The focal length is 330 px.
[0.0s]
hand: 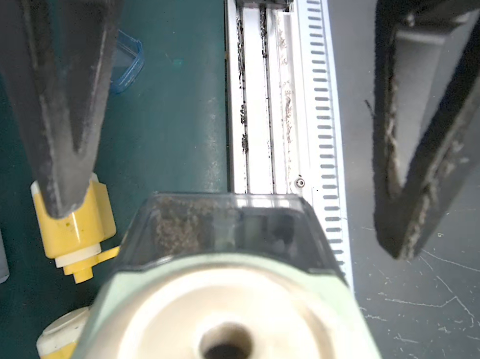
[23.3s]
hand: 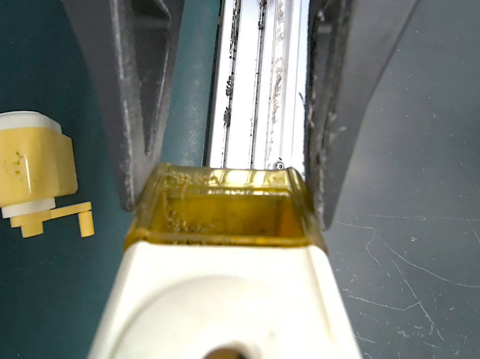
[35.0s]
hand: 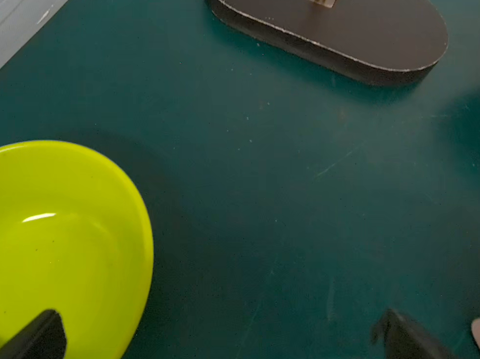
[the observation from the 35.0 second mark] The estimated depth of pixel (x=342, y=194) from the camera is 222 mm.
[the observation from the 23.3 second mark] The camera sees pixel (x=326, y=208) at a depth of 94 mm.
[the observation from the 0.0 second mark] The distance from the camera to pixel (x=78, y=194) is 87 mm.
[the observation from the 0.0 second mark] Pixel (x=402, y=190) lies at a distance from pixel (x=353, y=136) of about 326 mm.
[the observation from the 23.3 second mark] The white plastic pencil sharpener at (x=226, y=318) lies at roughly 61 mm from the camera.
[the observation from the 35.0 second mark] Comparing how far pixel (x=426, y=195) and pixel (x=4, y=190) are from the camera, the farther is pixel (x=426, y=195).
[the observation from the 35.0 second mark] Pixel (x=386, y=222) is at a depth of 218 mm.
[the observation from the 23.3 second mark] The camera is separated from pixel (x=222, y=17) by 349 mm.
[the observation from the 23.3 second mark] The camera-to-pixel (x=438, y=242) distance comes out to 397 mm.
